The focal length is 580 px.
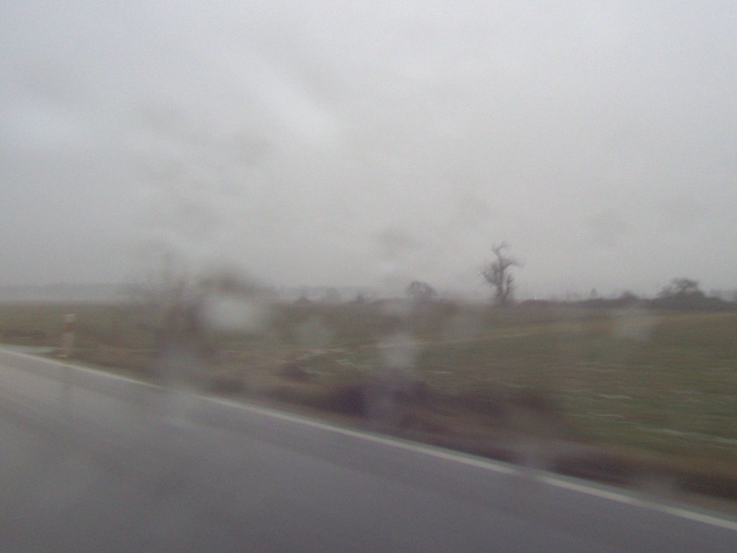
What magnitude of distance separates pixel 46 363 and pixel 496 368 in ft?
44.4

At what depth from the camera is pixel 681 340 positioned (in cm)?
3201

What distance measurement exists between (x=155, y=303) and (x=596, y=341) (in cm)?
2349

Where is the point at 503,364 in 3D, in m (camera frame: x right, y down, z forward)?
(5.22, 3.27, 21.93)

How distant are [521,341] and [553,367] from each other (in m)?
11.9

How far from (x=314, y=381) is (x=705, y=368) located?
13553 millimetres

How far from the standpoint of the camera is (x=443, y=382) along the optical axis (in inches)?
701

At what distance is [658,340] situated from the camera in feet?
111

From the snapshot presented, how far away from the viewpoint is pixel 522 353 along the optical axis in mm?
25132

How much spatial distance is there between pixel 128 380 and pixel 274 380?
5.82 m

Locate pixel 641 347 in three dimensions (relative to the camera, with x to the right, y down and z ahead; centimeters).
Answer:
(1365, 347, 2775)

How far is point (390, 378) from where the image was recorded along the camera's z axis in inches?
735

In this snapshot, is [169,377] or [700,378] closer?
[169,377]

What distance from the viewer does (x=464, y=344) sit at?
97.7 feet

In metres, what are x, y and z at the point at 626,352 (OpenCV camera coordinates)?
(11.86, 3.39, 25.71)

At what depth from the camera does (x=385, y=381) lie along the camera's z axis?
59.5ft

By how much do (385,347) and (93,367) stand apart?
15.6m

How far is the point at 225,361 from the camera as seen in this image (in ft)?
70.9

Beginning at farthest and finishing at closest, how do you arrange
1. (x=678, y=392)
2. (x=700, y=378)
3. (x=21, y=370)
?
(x=700, y=378) > (x=678, y=392) > (x=21, y=370)

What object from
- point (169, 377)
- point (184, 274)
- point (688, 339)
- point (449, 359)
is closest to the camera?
point (169, 377)

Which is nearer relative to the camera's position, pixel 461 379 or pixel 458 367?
pixel 461 379

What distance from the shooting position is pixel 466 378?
61.4 feet

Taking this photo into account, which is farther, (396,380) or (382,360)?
(382,360)
